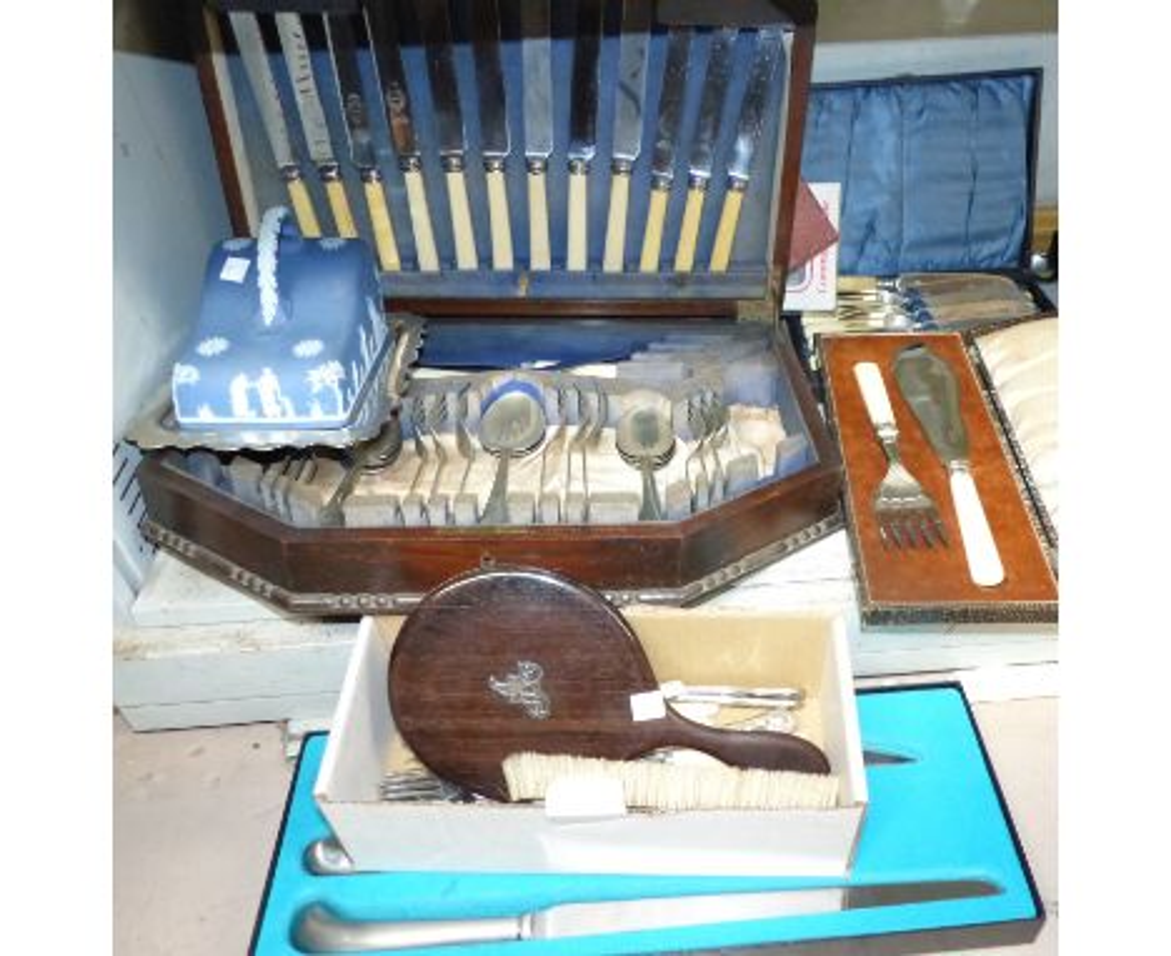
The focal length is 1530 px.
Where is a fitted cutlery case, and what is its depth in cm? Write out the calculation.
Position in the image: (989, 461)
Edge pixels: (947, 334), (962, 621)
Apparent span = sqrt((962 - 947)^2 + (621 - 334)^2) = 287 px
True span ≈ 22.9 cm
Distance from the camera = focal length * true span / apparent span = 1530 * 22.9 / 287 = 122.1 cm
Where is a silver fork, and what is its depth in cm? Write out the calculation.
Position in the image: (899, 484)
Edge pixels: (864, 364), (917, 546)
Apparent span = sqrt((917 - 864)^2 + (546 - 364)^2) = 190 px
True span ≈ 14.6 cm
Distance from the camera = focal length * true span / apparent span = 1530 * 14.6 / 190 = 117.6 cm
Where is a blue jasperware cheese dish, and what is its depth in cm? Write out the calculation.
Position in the image: (283, 341)
Edge pixels: (213, 441), (354, 239)
Apparent span = sqrt((354 - 213)^2 + (441 - 239)^2) = 246 px
True span ≈ 18.2 cm
Distance from the camera = focal length * true span / apparent span = 1530 * 18.2 / 246 = 113.2 cm
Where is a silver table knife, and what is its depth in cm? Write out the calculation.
Position in the image: (361, 136)
Edge pixels: (334, 13), (391, 271)
Apparent span = sqrt((391 - 334)^2 + (271 - 13)^2) = 264 px
True span ≈ 21.2 cm
Distance from the camera = focal length * true span / apparent span = 1530 * 21.2 / 264 = 122.9 cm
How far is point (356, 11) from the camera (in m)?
1.197
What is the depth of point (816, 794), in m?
0.987
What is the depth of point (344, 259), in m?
1.178
